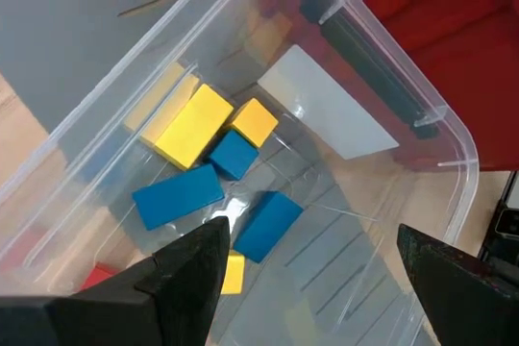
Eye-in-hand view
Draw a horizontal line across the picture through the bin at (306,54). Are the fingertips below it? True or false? True
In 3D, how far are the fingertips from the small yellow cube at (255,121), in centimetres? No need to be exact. Roughly 18 cm
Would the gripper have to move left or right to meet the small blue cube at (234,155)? Left
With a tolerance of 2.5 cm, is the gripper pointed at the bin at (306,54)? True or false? False
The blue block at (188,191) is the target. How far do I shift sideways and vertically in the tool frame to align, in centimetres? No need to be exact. 8 cm to the left, then 4 cm down
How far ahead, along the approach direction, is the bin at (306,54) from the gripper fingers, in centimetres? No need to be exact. Roughly 13 cm
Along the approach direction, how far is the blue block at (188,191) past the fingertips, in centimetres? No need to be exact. Roughly 13 cm
